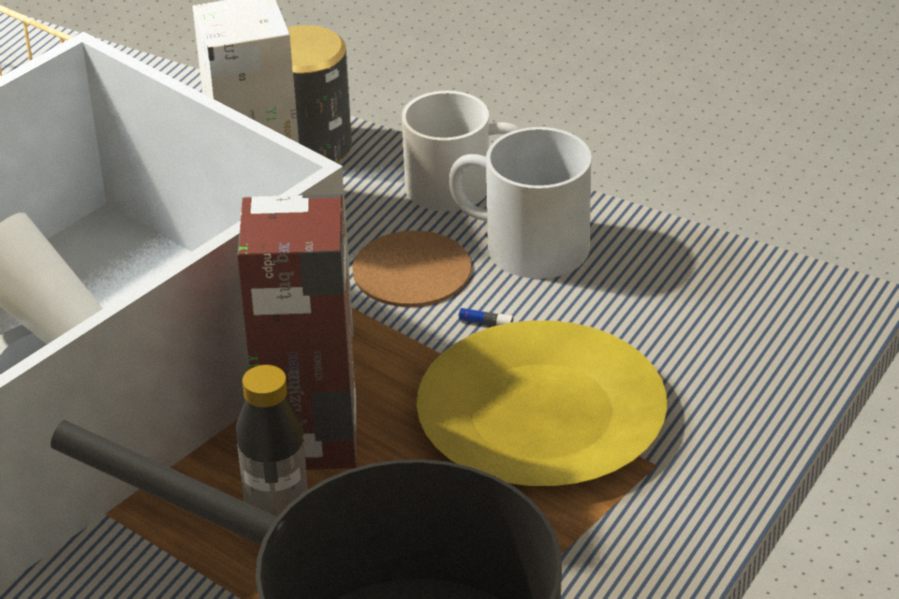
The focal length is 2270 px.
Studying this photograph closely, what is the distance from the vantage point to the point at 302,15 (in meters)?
3.93

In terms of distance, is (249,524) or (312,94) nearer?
(249,524)

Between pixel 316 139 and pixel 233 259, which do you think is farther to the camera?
pixel 316 139

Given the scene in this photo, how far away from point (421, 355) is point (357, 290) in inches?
3.98

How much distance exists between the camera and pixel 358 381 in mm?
1800

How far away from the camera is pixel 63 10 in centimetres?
396.6

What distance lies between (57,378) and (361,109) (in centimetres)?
215.3

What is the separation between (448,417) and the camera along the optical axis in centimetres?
174.7

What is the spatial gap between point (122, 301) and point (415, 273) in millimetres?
351

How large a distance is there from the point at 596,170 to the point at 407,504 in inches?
79.55

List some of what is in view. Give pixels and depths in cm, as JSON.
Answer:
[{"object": "cup", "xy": [39, 282], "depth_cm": 172.5}, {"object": "box", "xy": [302, 314], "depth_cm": 162.6}]

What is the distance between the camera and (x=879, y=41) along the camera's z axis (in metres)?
3.82

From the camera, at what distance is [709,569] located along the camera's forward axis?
163.1cm

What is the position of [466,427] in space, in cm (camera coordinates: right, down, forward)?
(1.3, 9.8, 174.4)

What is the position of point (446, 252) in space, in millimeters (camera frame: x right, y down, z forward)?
(-3, -40, 1921)

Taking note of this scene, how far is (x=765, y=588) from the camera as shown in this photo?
2.85 meters

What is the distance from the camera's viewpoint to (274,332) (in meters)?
1.64
